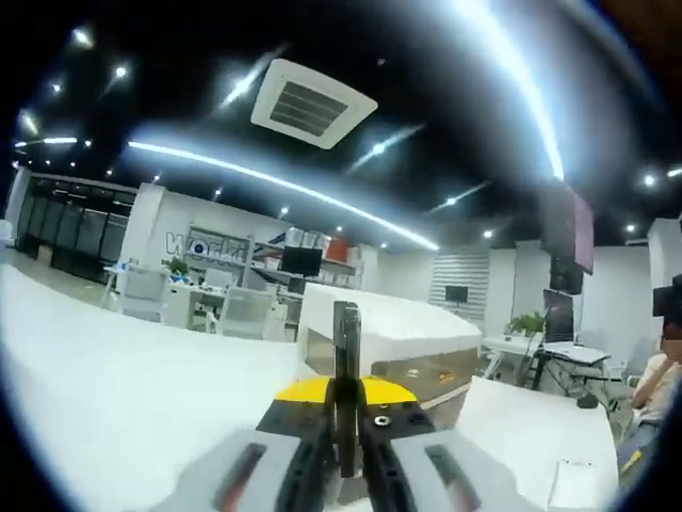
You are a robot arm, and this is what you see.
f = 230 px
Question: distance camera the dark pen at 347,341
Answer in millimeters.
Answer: 107 millimeters from the camera.

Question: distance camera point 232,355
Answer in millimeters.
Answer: 608 millimeters from the camera.

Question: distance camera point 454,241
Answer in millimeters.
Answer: 4817 millimeters from the camera.

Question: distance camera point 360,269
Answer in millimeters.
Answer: 5924 millimeters from the camera.

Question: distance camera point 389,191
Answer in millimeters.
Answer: 3461 millimeters from the camera.

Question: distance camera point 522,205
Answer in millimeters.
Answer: 2702 millimeters from the camera.

